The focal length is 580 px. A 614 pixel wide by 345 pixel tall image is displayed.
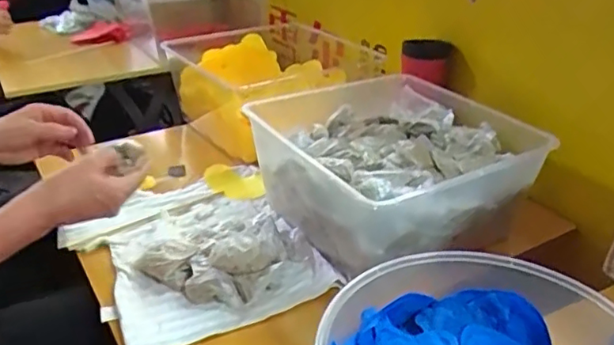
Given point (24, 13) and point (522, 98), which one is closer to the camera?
point (522, 98)

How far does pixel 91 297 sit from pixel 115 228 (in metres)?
0.13

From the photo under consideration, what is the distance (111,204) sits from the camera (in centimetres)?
62.6

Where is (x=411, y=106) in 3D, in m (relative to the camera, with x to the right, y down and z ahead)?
(0.157, -0.099, 0.868)

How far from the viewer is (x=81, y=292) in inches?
26.64

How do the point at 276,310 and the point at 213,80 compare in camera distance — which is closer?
the point at 276,310

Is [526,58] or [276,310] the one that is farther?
[526,58]

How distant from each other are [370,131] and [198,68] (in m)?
0.36

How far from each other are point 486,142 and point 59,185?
1.713ft

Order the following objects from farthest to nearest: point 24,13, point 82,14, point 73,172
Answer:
point 24,13 → point 82,14 → point 73,172

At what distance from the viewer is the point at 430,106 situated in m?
0.82

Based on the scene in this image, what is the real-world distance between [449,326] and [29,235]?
42.0cm

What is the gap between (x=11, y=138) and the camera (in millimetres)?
782

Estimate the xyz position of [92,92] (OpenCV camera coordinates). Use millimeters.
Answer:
(-818, -303, 2195)

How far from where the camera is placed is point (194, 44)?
112.4 centimetres

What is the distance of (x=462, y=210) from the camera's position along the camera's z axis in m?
0.65

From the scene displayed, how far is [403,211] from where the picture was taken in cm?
59.1

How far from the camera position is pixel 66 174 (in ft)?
2.00

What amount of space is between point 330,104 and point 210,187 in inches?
8.64

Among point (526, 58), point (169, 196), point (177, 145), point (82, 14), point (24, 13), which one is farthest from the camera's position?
point (24, 13)

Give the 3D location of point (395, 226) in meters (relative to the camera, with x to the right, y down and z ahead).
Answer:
(0.092, 0.056, 0.600)

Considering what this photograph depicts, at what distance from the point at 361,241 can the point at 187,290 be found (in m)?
0.20

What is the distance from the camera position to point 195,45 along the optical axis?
112.7cm
